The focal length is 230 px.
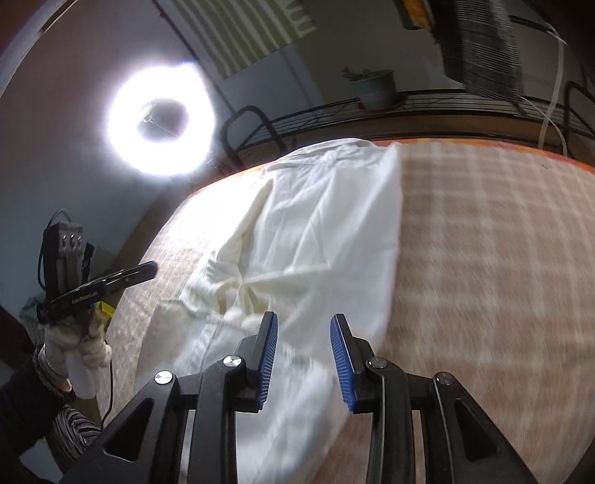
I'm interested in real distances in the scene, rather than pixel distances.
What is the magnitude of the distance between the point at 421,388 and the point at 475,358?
84 millimetres

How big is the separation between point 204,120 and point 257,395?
0.559 m

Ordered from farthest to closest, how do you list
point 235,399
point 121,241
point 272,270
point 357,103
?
point 121,241, point 357,103, point 272,270, point 235,399

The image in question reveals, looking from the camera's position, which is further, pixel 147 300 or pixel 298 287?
pixel 147 300

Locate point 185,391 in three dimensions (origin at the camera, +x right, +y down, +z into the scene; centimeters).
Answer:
(-4.0, 4.6, 6.3)

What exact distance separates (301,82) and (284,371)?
1374 mm

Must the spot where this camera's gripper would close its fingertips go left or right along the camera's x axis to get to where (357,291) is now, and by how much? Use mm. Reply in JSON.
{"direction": "right", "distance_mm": 43}

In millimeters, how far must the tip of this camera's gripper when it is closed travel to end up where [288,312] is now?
56

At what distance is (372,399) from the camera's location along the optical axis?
0.211 ft

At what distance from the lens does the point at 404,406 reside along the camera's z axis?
0.054 metres

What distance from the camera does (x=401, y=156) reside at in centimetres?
24.9

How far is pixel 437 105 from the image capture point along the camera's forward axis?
18.58 inches

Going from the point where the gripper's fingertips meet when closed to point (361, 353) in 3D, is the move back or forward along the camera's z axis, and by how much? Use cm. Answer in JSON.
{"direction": "back", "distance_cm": 4.3}

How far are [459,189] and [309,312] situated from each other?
18.8 centimetres

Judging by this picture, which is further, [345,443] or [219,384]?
[345,443]

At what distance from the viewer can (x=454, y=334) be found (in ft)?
0.403

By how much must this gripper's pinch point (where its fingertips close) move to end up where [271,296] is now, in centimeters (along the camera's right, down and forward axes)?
(-2.6, -0.4, 6.9)

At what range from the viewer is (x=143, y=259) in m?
0.492

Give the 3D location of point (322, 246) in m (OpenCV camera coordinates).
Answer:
(0.020, -0.012, 0.205)

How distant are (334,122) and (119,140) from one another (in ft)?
2.063

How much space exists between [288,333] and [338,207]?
13.5 centimetres

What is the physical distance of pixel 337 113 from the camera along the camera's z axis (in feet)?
2.230

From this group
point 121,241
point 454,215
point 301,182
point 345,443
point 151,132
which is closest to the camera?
point 345,443

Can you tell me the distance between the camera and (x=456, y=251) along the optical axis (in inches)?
6.00

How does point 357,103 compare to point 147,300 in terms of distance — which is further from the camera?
point 357,103

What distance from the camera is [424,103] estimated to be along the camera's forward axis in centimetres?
50.1

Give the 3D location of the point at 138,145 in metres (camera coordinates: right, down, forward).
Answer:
(-0.394, -0.280, 0.409)
